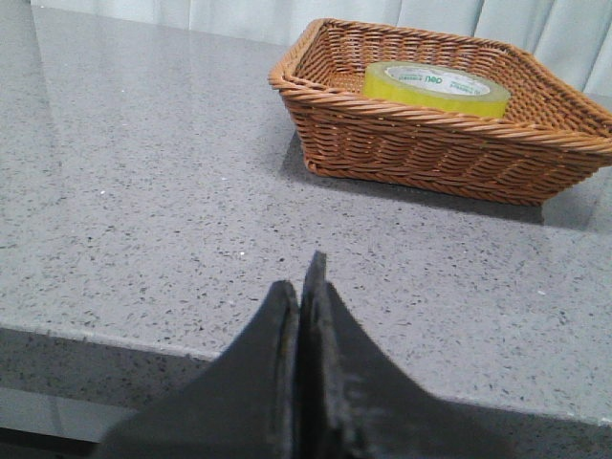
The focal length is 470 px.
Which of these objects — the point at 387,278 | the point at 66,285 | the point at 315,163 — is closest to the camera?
the point at 66,285

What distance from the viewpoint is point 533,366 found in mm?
202

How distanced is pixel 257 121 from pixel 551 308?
27.9cm

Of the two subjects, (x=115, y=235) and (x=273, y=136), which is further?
(x=273, y=136)

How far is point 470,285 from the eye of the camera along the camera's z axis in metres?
0.25

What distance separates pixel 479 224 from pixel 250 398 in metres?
0.28

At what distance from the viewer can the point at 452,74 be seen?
1.314ft

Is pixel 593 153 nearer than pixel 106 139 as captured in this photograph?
Yes

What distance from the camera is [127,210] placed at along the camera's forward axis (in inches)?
10.52

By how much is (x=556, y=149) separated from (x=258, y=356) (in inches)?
10.52

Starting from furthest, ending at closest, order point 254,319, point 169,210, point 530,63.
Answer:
point 530,63 > point 169,210 > point 254,319

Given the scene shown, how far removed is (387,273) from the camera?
0.25m

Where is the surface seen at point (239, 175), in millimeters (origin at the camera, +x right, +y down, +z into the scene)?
(-47, -23, 324)

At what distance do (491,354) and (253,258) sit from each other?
120 millimetres

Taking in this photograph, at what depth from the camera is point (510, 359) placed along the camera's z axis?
20.4cm

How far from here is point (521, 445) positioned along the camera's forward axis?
189mm

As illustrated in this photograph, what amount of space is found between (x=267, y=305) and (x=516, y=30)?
2.404 feet

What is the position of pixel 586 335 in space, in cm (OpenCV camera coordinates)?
(13.3, 6.0, 22.5)

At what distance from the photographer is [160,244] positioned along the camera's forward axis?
0.799ft

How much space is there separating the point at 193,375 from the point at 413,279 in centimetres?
12.0

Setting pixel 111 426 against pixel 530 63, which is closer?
pixel 111 426

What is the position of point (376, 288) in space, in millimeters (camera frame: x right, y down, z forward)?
(35, 40, 235)

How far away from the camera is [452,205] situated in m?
0.33
